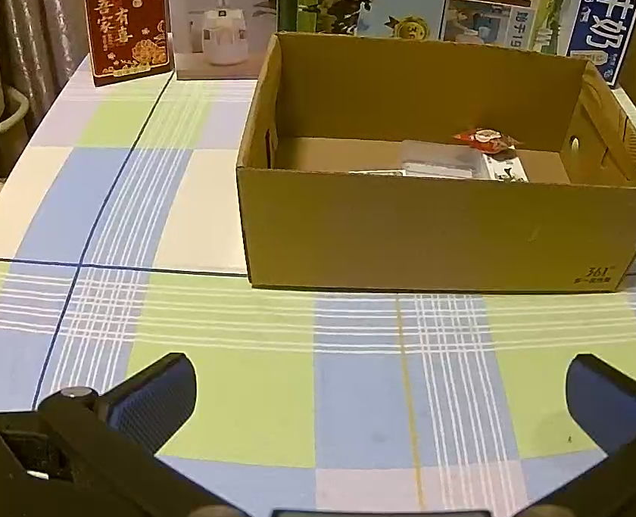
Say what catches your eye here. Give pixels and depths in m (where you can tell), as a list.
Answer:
- table (215,347): 0.434 m
- clear plastic packet (441,157)

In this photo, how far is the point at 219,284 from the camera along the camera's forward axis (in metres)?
0.477

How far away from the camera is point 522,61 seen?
20.36 inches

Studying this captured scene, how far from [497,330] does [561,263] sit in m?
0.077

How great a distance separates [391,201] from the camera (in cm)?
39.2

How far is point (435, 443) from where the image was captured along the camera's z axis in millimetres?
379

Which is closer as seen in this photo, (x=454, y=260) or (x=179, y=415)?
(x=179, y=415)

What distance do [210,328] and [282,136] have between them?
249mm

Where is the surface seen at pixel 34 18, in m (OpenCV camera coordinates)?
(-0.870, -0.692, 1.432)

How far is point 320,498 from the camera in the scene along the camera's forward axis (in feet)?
1.155

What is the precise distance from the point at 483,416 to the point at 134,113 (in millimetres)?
511

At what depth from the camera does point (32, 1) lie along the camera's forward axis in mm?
1396

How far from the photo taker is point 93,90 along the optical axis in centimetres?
67.0

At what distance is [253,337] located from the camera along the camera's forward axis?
44.2 centimetres

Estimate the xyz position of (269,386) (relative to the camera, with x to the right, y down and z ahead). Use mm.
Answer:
(-37, 94, 411)

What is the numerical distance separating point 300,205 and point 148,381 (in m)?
0.290

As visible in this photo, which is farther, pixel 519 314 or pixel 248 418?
pixel 519 314

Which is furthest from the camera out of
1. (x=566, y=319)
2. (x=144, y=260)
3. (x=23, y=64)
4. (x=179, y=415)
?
(x=23, y=64)
